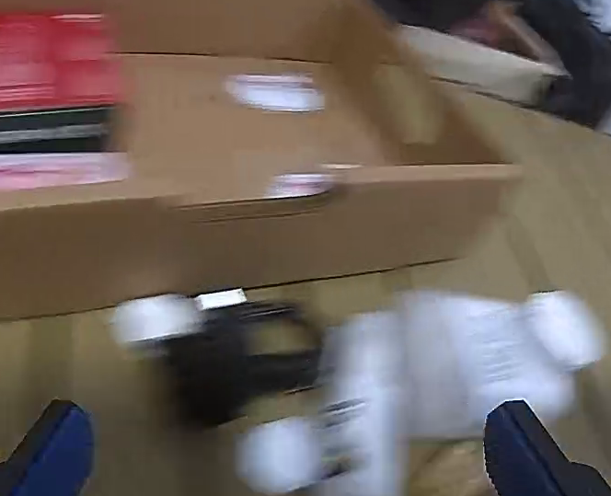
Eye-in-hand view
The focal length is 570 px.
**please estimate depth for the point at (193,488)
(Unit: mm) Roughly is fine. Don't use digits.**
One hundred ninety-five millimetres

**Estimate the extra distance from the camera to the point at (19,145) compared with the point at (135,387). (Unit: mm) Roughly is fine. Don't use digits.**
Thirty-three millimetres

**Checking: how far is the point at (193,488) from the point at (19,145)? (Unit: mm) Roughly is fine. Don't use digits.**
One hundred seventy-seven millimetres

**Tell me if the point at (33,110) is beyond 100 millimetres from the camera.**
Yes

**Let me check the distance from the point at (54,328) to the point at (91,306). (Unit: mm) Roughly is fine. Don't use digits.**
Nineteen millimetres

